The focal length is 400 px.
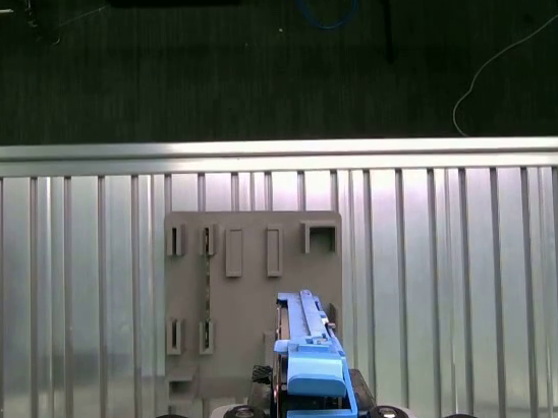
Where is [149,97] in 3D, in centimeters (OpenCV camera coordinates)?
(-41.0, -35.5, 127.9)

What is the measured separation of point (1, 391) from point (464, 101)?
137.9cm

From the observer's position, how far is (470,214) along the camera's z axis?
1.607 ft

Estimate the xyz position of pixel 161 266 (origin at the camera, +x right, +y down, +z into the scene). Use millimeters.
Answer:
(-138, 68, 477)

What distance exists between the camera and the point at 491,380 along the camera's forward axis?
0.485m

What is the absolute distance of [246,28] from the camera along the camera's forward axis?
50.93 inches

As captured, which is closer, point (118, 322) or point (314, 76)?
point (118, 322)

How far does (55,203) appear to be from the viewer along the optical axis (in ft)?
1.561

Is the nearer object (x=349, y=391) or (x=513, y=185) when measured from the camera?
(x=349, y=391)

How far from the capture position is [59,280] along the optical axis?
0.474 m

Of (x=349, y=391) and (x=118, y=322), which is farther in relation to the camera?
(x=118, y=322)

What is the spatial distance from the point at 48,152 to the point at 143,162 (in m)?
0.111

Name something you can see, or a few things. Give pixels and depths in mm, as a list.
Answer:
- grey holder plate [250, 298]: 467 mm
- disk [308, 333]: 149 mm

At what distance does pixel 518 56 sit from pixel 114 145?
1.380 meters

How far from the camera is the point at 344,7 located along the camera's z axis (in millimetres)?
1306

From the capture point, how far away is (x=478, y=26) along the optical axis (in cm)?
132.3

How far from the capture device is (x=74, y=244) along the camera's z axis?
1.559 ft

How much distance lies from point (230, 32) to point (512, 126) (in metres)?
0.977
